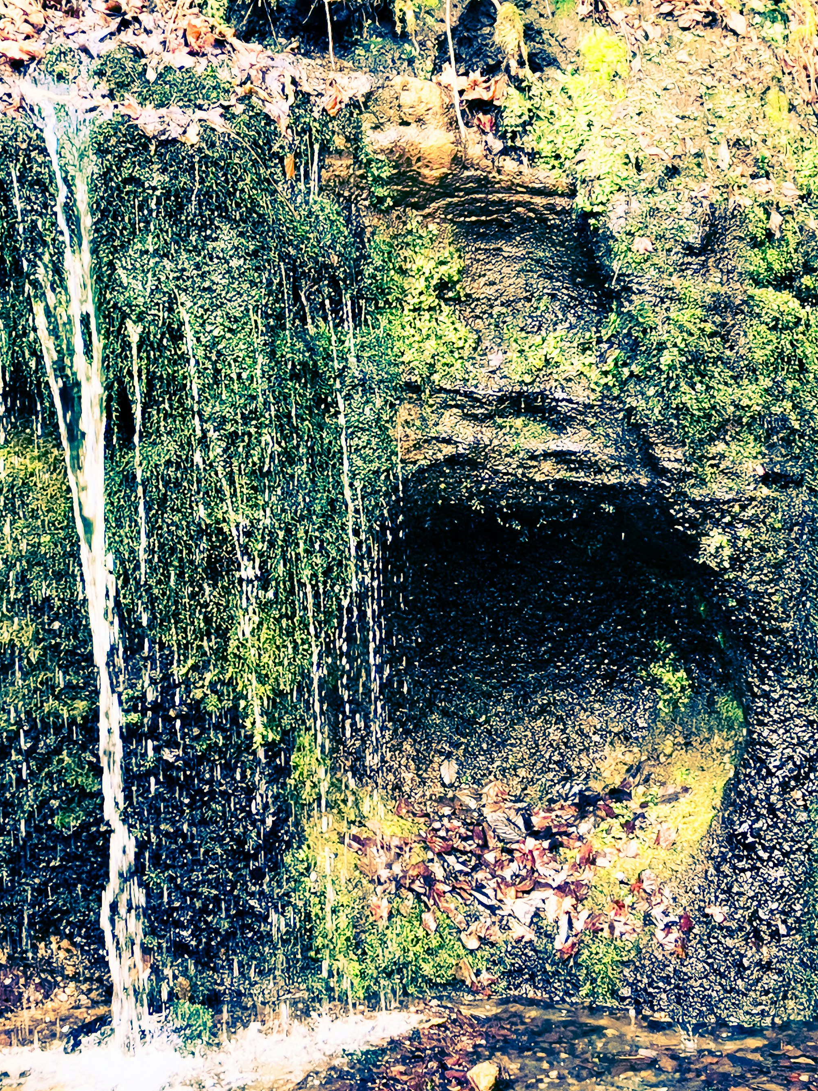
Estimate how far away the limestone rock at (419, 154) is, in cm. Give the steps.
Edges: (370, 133), (457, 162)
Physical size ≈ 38.2 cm
Size in pixels = √((457 − 370)² + (162 − 133)²) = 92 px
Focal length ≈ 1100 px
Distance from the camera = focal length × physical size ÷ size in pixels = 1100 × 38.2 ÷ 92 = 456.7 cm
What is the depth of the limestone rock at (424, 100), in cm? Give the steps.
Edges: (414, 77), (414, 124)
Physical size ≈ 19.3 cm
Size in pixels = 124 − 77 = 47 px
Distance from the camera = focal length × physical size ÷ size in pixels = 1100 × 19.3 ÷ 47 = 451.7 cm
